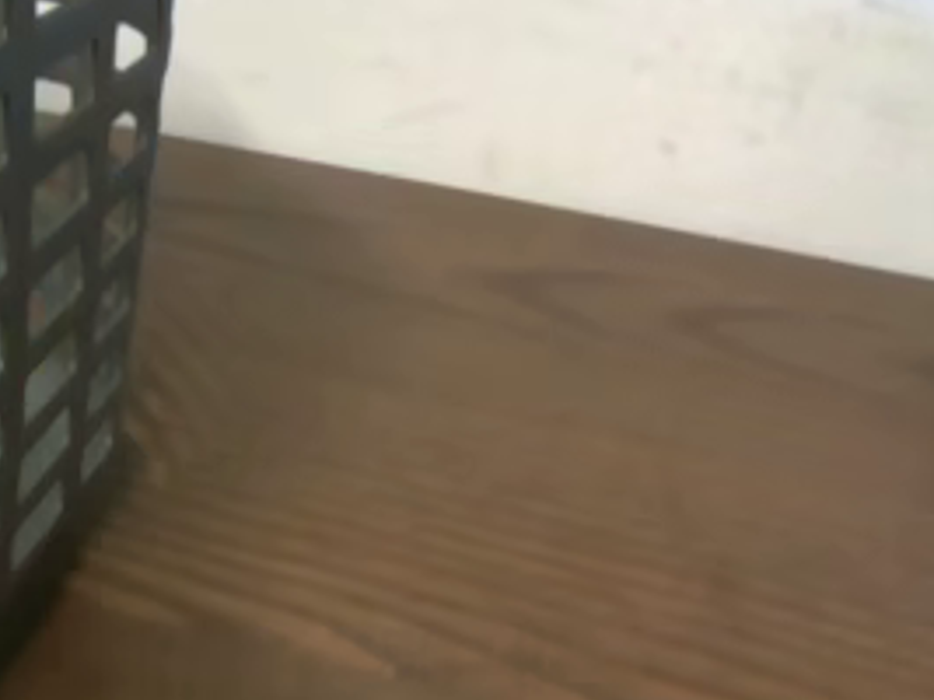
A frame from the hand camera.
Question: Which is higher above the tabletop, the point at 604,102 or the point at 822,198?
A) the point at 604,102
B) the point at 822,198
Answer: A)

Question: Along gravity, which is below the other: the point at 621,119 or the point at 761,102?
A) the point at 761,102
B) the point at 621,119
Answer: B)

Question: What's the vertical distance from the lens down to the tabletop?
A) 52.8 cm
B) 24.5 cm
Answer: B)

